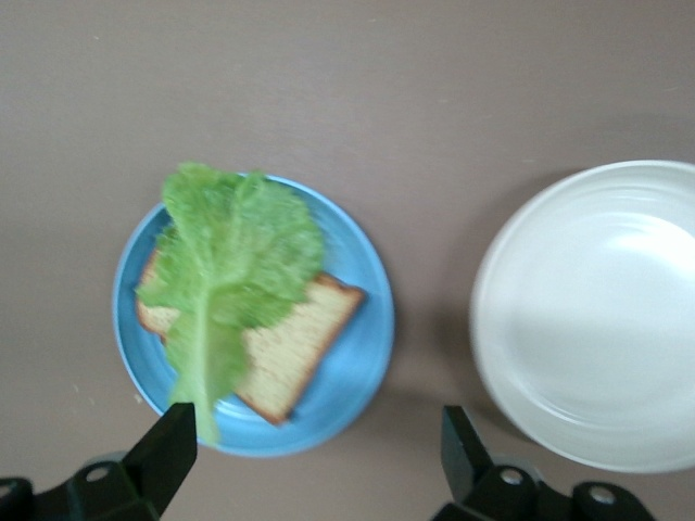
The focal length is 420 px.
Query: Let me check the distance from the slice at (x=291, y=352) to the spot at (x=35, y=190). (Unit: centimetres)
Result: It's about 24.1 cm.
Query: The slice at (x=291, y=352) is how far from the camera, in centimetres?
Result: The slice at (x=291, y=352) sits about 29.1 cm away.
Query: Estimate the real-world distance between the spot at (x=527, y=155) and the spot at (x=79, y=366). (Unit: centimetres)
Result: Around 37.5 cm, point to point.
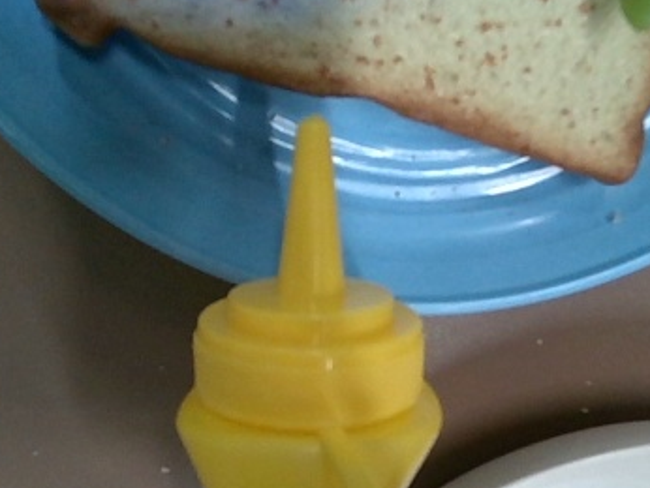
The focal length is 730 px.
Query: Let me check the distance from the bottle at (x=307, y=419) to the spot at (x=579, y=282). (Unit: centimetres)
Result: It's about 7.3 cm.
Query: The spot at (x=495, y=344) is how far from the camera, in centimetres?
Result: The spot at (x=495, y=344) sits about 19.3 cm away.
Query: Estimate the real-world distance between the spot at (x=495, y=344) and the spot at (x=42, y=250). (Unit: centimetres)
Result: Around 11.5 cm, point to point.
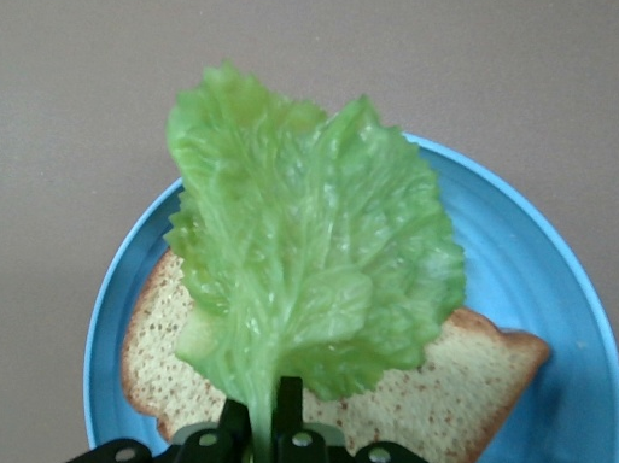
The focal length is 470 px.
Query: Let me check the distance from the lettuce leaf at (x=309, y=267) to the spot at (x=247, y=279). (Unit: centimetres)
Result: It's about 1.9 cm.
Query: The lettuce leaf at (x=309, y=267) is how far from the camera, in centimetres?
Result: The lettuce leaf at (x=309, y=267) sits about 13.9 cm away.
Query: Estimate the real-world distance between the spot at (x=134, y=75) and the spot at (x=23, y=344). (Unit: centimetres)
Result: Around 14.7 cm, point to point.
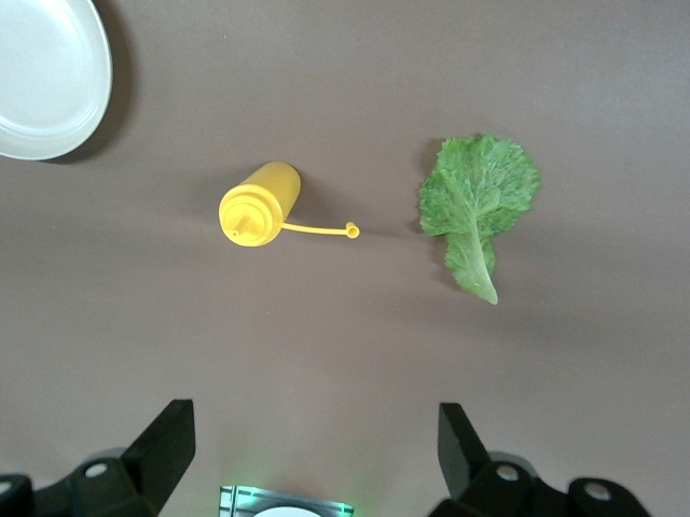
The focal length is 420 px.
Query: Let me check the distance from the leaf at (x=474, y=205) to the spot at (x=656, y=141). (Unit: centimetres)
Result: It's about 19.0 cm.
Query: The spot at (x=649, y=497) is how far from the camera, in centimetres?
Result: The spot at (x=649, y=497) sits about 57.9 cm away.
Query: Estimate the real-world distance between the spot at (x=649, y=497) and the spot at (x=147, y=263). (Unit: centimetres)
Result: Around 73.8 cm, point to point.
